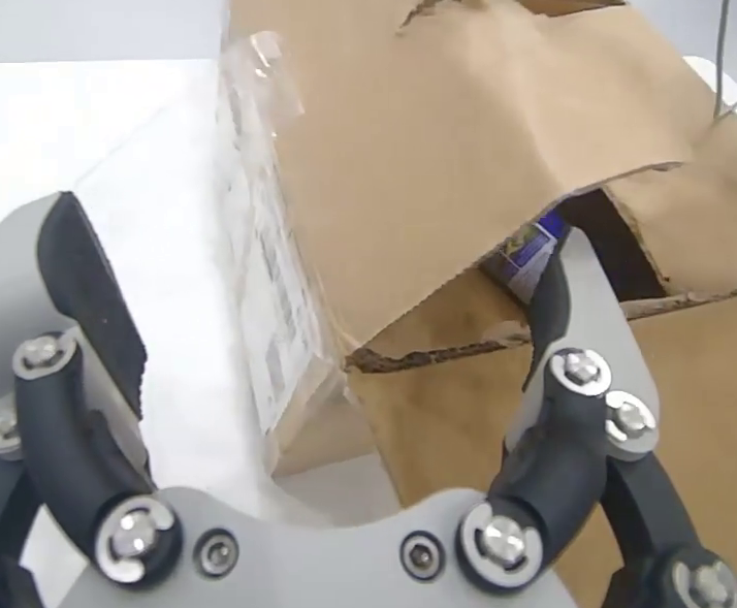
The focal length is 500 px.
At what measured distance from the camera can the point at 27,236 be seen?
3.21 inches

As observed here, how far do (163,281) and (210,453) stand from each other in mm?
114

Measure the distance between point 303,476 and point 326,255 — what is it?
174mm

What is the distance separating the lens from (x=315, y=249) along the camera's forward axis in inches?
6.46

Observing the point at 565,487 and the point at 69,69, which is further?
the point at 69,69

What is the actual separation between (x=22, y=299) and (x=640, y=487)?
10.3cm

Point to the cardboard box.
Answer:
[428, 127]

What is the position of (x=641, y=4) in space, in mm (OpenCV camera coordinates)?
(1385, -1489, 2327)

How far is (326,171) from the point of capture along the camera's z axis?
0.163 metres

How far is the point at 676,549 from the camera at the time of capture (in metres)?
0.078

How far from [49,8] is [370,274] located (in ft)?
5.502

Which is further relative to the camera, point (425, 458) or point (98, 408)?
point (425, 458)

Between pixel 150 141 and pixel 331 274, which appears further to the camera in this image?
pixel 150 141

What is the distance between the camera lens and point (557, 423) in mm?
84

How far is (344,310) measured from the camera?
156mm

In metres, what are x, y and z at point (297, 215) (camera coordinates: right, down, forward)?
(-0.025, -0.031, 0.171)

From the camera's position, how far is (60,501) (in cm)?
6.6

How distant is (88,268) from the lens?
3.71 inches
